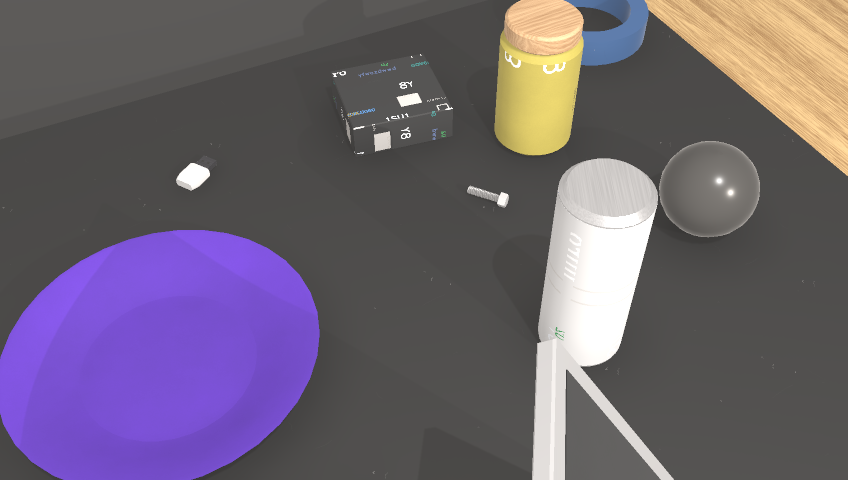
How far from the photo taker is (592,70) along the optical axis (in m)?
0.757

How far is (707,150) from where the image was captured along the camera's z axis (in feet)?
1.928

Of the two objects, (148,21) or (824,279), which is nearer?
(824,279)

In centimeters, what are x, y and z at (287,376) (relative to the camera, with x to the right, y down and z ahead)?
(-8.2, 8.2, 52.7)

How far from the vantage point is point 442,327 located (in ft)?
1.876

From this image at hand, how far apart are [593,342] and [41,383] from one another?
33.5 centimetres

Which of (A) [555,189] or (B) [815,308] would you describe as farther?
(A) [555,189]

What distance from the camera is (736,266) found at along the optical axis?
60.5 cm

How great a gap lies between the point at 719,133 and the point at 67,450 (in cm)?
52.5

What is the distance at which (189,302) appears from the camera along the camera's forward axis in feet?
1.912

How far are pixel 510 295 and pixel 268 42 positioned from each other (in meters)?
0.416

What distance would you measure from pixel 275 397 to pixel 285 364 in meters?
0.025

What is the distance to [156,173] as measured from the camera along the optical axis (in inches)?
26.54

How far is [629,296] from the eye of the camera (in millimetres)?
508

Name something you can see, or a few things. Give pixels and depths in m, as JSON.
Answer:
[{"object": "bolt", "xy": [490, 196], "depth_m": 0.645}, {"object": "ball", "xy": [709, 189], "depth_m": 0.577}]

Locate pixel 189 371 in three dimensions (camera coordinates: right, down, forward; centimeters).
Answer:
(-14.6, 8.2, 54.6)

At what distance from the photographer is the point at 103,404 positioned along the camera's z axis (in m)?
0.530

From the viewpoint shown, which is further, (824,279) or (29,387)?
(824,279)
